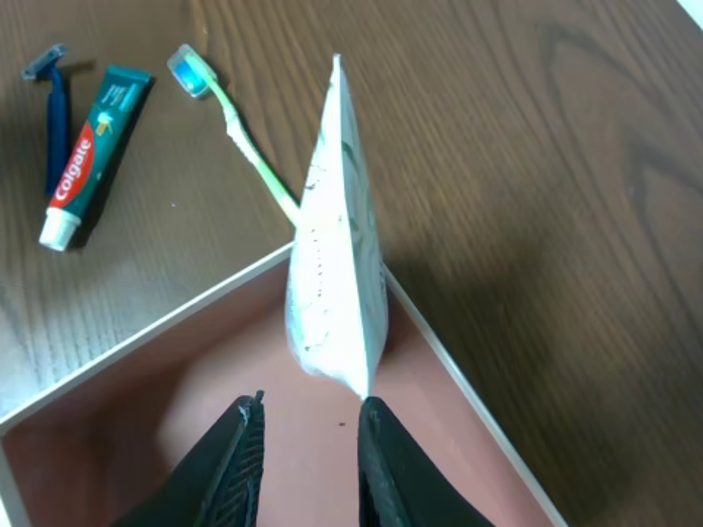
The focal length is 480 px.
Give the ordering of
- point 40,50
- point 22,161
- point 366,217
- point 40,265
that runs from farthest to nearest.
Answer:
point 40,50, point 22,161, point 40,265, point 366,217

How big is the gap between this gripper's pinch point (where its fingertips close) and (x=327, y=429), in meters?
0.200

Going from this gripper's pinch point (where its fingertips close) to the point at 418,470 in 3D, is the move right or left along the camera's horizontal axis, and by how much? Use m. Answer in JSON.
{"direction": "right", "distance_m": 0.018}

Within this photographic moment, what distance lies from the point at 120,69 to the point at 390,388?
0.300m

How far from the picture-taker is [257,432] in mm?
87

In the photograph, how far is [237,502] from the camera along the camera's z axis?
70mm

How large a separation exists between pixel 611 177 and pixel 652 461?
181mm

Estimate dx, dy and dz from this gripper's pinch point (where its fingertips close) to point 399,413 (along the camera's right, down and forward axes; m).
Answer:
(0.037, 0.056, 0.195)

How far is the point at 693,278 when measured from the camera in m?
0.324

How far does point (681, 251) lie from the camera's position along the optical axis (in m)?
0.328

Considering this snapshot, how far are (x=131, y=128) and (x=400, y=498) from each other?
347 mm

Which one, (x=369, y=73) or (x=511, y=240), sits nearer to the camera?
(x=511, y=240)

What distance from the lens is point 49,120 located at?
0.324 metres

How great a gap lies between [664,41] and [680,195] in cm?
12.5

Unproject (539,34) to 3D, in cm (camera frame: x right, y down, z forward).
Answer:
(14.2, -17.4, 37.2)

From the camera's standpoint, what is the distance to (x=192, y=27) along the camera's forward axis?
0.362 meters

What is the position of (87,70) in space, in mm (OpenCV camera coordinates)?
(-204, -149, 346)

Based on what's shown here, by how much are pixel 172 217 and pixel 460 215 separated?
19.6cm

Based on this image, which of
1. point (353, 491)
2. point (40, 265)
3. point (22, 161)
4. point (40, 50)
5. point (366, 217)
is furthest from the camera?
point (40, 50)

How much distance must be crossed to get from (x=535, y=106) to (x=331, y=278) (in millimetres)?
298

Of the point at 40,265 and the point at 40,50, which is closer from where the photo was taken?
the point at 40,265

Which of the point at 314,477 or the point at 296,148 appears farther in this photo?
the point at 296,148

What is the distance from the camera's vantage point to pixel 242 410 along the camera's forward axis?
0.271 feet

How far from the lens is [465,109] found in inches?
13.83

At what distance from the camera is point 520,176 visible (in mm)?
338

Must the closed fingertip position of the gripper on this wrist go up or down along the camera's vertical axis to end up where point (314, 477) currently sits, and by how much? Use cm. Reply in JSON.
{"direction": "down", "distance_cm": 9.0}

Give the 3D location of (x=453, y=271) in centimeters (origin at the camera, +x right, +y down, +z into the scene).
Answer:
(6.5, 0.5, 31.7)
